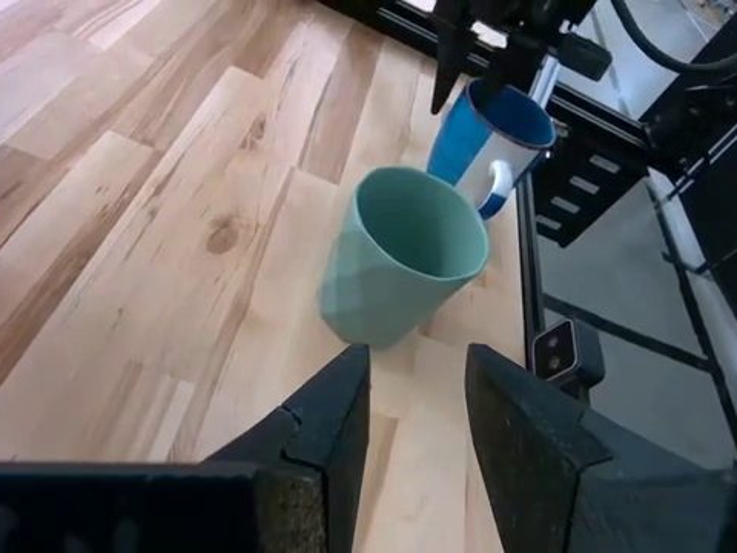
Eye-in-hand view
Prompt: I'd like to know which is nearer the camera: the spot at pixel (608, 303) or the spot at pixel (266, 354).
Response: The spot at pixel (266, 354), I think.

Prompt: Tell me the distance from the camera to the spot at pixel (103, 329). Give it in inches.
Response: I'd say 11.2 in.

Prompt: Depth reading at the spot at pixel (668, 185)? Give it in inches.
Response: Looks like 108.9 in.

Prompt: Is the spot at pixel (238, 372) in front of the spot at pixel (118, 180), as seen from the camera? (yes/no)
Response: yes

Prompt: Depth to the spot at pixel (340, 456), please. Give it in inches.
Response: Maybe 2.4 in.

